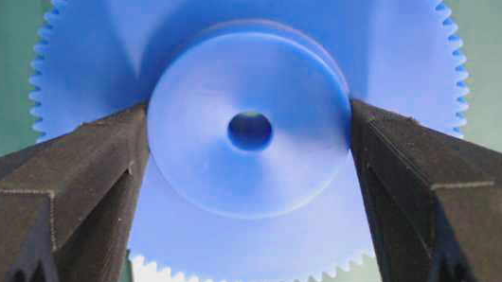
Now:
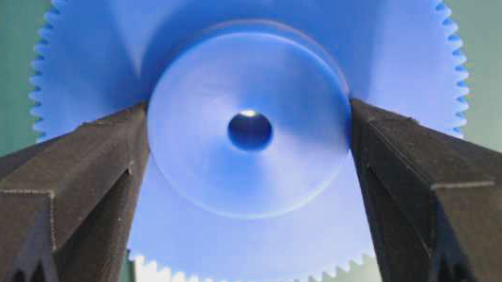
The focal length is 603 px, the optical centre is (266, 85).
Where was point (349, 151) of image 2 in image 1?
moved
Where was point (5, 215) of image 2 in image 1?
on the gripper
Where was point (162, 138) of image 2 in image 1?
moved
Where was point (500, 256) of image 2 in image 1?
on the gripper
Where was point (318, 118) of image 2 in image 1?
moved
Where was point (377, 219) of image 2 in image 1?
on the gripper
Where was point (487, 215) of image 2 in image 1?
on the gripper
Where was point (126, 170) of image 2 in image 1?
on the gripper
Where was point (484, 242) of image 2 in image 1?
on the gripper
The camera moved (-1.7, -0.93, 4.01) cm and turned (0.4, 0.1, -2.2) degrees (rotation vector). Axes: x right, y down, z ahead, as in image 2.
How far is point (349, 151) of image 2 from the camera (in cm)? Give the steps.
In image 1: it moved, so can't triangulate
Depth by eye ≈ 16.3 cm
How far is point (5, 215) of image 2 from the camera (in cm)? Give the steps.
In image 1: it moves with the camera, so can't triangulate
Depth by eye ≈ 9.2 cm
